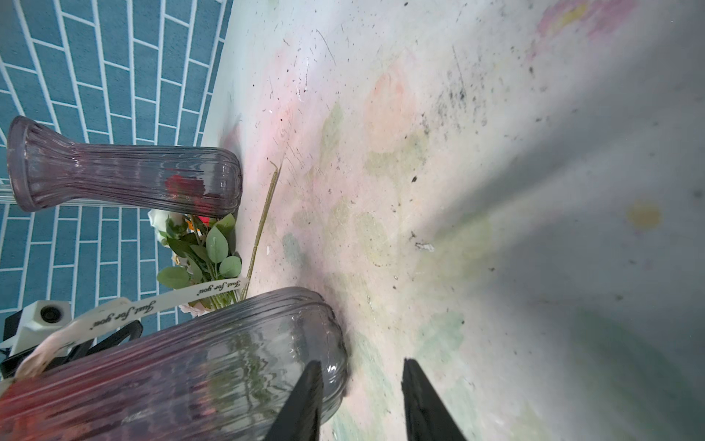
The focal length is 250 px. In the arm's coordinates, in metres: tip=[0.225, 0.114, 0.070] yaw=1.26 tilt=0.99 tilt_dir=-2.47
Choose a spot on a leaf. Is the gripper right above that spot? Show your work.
Leaf: at (216, 244)
Going straight down, the gripper lands at: (444, 332)
Offset right in the image ≈ -0.365 m
Offset up in the image ≈ 0.036 m
Image right, in the arm's axes = (cos(yaw), sin(yaw)) = (cos(1.26), sin(1.26)) = (0.306, 0.952)
Image up, in the arm's axes = (-sin(yaw), cos(yaw)) = (-0.952, 0.306)
Move = offset right · image right + offset up · image up = -0.365 · (0.306, 0.952) + 0.036 · (-0.952, 0.306) = (-0.146, -0.336) m
Goal = tip + move = (0.225, 0.114) + (-0.146, -0.336) = (0.079, -0.222) m
Length of the move = √((-0.146)² + (-0.336)²) = 0.366 m
Lined up (within 0.02 m)? 0.366 ≥ 0.02, so no
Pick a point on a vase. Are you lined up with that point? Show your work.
Vase: at (182, 179)
Going straight down, the gripper lands at: (444, 332)
Offset right in the image ≈ -0.347 m
Offset up in the image ≈ 0.122 m
Image right, in the arm's axes = (cos(yaw), sin(yaw)) = (cos(1.26), sin(1.26)) = (0.306, 0.952)
Image up, in the arm's axes = (-sin(yaw), cos(yaw)) = (-0.952, 0.306)
Move = offset right · image right + offset up · image up = -0.347 · (0.306, 0.952) + 0.122 · (-0.952, 0.306) = (-0.222, -0.293) m
Goal = tip + move = (0.225, 0.114) + (-0.222, -0.293) = (0.003, -0.179) m
Length of the move = √((-0.222)² + (-0.293)²) = 0.368 m
Lined up (within 0.02 m)? 0.368 ≥ 0.02, so no
